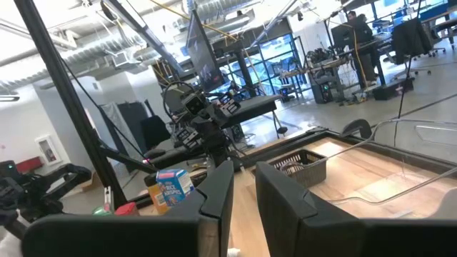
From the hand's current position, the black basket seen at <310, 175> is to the right.
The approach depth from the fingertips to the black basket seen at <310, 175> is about 34 cm.
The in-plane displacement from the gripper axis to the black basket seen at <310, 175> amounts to 17 cm right and 22 cm down.
